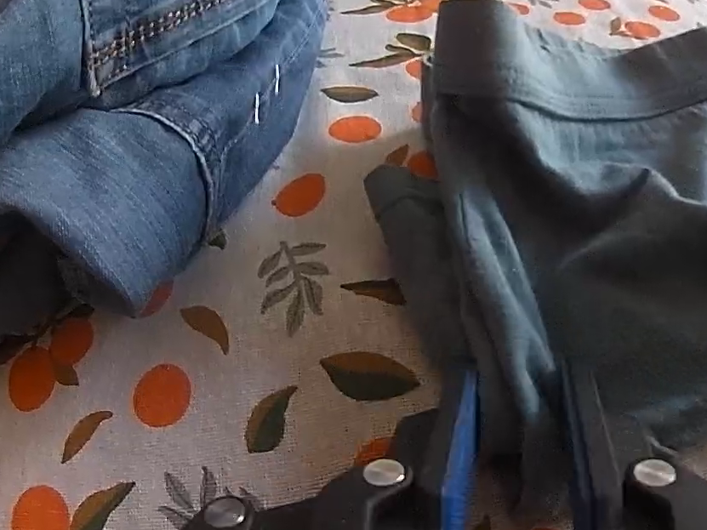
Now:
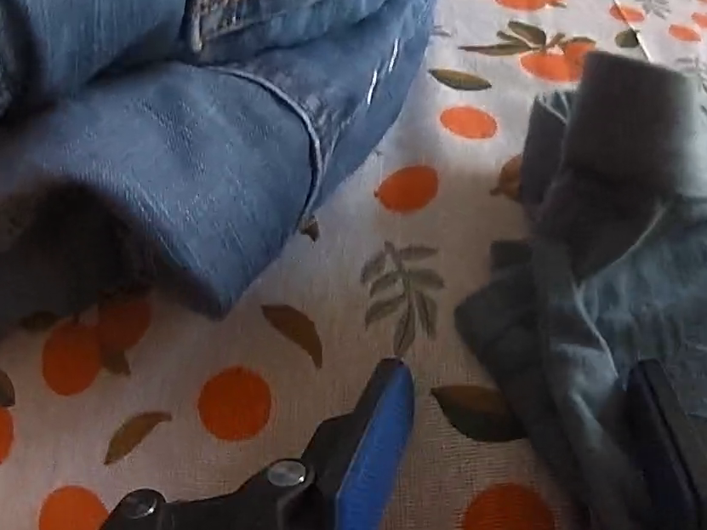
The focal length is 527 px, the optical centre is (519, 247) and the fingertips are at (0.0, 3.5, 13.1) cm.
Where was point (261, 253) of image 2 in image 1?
[161, 256]
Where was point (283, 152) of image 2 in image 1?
[173, 170]
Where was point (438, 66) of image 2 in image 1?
[330, 84]
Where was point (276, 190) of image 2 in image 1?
[168, 201]
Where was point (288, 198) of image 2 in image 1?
[180, 208]
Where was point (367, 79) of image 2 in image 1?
[249, 102]
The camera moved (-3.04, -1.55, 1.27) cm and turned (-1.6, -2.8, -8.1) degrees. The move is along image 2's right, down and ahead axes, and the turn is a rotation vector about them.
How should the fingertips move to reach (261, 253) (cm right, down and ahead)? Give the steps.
Match in image 1: (161, 256)
Lens distortion: too large to triangulate
Estimated depth ≈ 11.3 cm
Right of the camera ≈ -6.0 cm
Down from the camera ≈ 0.1 cm
From the fingertips = (right, down, depth) − fingertips = (-6.0, 0.1, 11.3) − (0.0, 3.5, 13.1) = (-6.0, -3.4, -1.8) cm
Is that point where the fingertips would close? no
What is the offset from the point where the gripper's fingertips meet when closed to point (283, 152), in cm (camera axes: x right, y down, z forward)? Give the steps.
Match in image 1: (173, 170)
Lens distortion: too large to triangulate
Estimated depth ≈ 11.3 cm
Right of the camera ≈ -5.5 cm
Down from the camera ≈ -2.2 cm
From the fingertips = (right, down, depth) − fingertips = (-5.5, -2.2, 11.3) − (0.0, 3.5, 13.1) = (-5.5, -5.7, -1.8) cm
Is that point where the fingertips would close? no
